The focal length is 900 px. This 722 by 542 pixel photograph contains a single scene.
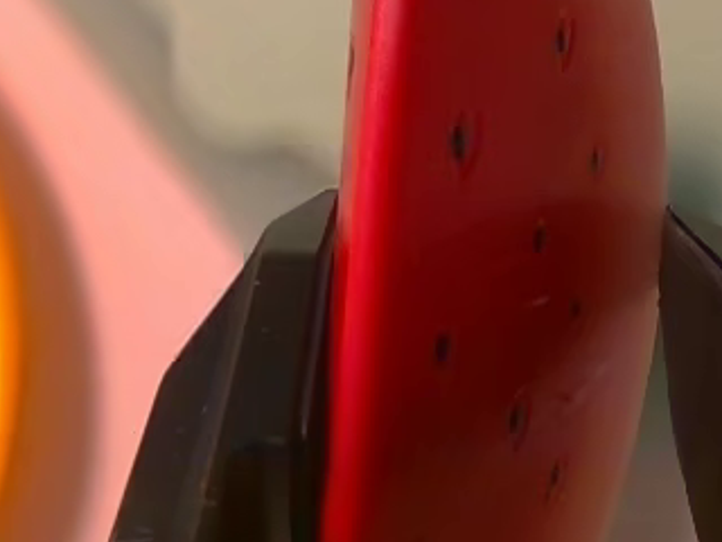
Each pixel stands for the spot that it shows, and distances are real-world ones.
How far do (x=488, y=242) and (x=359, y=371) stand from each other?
0.065ft

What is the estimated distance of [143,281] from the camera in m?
0.222

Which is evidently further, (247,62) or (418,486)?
(247,62)

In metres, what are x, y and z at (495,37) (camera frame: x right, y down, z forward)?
(0.013, -0.023, 0.085)

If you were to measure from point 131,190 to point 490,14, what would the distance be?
0.505ft

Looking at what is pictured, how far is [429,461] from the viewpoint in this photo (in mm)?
92

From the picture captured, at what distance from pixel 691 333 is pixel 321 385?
5.0 centimetres

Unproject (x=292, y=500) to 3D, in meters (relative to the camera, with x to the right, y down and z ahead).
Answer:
(-0.006, 0.021, 0.086)

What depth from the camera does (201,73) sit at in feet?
0.680

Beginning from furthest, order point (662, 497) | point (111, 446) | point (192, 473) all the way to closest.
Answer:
point (111, 446) → point (662, 497) → point (192, 473)

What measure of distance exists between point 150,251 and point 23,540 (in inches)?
3.46

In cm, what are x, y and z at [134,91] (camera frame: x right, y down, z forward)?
(-5.5, -4.4, 21.8)

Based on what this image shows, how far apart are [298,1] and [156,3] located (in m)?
0.040

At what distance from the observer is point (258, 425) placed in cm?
8.5

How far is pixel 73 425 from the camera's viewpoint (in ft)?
0.774

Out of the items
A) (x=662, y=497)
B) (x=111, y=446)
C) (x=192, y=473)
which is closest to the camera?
(x=192, y=473)

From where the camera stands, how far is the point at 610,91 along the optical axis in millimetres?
103

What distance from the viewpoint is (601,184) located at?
0.106 meters

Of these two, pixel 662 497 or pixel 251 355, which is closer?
pixel 251 355

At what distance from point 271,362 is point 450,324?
0.018 meters

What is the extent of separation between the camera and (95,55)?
0.730 ft

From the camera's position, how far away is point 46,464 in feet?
0.791
